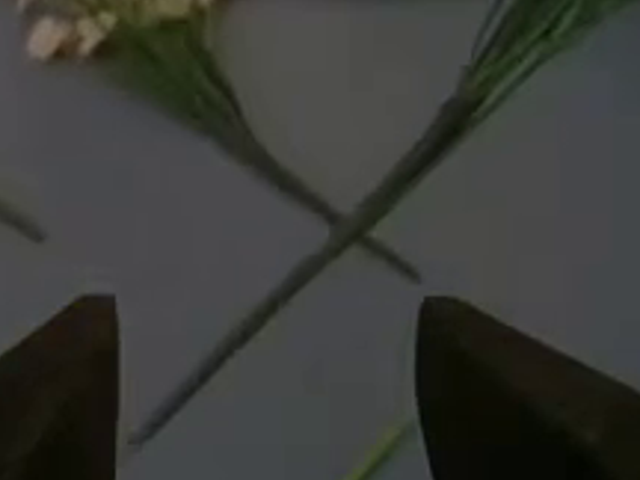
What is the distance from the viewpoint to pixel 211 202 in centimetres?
45.5

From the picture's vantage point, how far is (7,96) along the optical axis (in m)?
0.507

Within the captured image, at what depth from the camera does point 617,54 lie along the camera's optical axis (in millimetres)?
593

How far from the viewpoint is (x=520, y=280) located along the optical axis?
0.436 meters

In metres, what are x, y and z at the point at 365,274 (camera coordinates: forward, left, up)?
(0.428, -0.019, -0.014)

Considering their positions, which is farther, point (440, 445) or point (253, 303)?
point (253, 303)

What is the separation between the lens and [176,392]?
368mm

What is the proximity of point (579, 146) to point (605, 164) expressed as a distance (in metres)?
0.017

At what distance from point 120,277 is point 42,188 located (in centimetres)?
7.4

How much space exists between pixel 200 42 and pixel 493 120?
0.555 ft

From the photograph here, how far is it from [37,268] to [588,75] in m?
0.339

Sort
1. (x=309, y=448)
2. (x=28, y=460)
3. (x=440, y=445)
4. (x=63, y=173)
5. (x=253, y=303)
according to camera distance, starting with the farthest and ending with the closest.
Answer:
(x=63, y=173) > (x=253, y=303) > (x=309, y=448) > (x=440, y=445) > (x=28, y=460)

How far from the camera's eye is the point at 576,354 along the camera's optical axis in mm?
406

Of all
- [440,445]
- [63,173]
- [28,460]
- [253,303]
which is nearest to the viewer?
[28,460]

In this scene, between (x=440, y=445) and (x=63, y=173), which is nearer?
(x=440, y=445)

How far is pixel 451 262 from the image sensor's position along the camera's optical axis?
440 millimetres

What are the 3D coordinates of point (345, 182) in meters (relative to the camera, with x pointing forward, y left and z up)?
(0.477, -0.011, 0.029)

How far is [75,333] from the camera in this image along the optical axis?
92 millimetres

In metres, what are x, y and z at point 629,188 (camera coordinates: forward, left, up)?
(0.493, -0.150, 0.026)

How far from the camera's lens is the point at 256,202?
45.8 cm

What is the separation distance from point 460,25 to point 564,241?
0.203 metres
